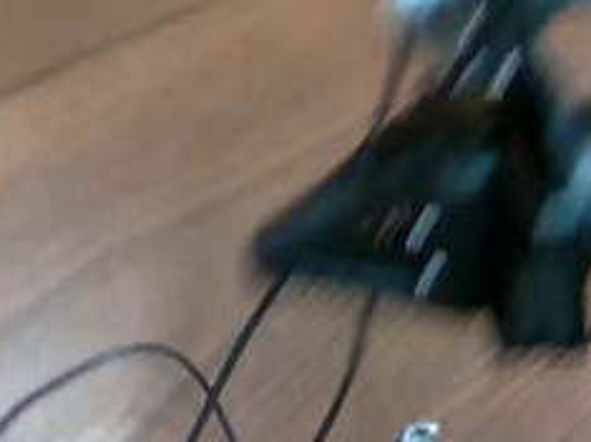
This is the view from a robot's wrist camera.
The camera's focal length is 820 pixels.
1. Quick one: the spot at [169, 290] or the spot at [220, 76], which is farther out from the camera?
the spot at [220, 76]
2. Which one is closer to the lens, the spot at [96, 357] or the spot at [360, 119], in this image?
the spot at [96, 357]
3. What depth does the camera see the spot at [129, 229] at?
594 mm
